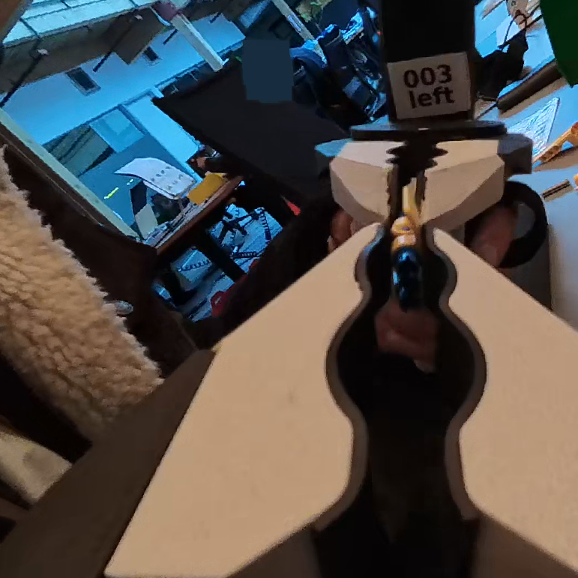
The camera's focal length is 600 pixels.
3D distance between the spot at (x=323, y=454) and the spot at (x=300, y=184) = 1151 millimeters.
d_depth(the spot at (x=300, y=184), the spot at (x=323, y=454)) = 1127 millimeters.
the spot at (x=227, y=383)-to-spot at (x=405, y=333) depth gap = 183 millimeters.
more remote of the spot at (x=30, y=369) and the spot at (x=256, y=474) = The spot at (x=30, y=369).
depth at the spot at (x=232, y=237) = 4872 millimeters.
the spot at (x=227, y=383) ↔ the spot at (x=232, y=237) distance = 4811 millimeters.
